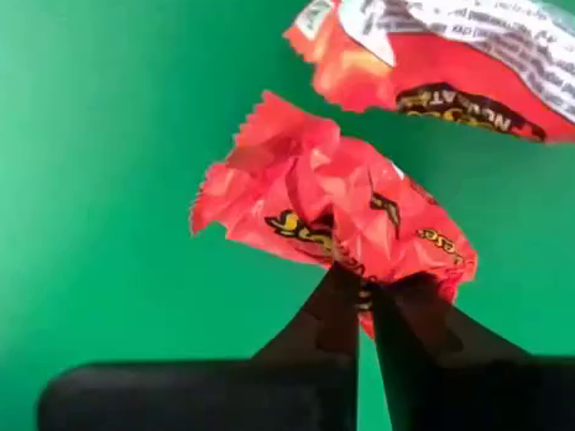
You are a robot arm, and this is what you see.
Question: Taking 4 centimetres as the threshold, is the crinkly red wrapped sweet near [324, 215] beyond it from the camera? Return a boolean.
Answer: true

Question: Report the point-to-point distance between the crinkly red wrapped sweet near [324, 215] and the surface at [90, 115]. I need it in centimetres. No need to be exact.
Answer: 7

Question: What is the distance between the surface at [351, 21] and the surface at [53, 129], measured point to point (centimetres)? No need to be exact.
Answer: 9

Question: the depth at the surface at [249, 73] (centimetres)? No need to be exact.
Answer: 10

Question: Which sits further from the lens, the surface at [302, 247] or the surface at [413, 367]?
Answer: surface at [302, 247]

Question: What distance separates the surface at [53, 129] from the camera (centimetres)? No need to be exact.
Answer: 11

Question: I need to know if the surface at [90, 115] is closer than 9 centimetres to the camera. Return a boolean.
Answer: false

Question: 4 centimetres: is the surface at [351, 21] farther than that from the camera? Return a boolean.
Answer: true

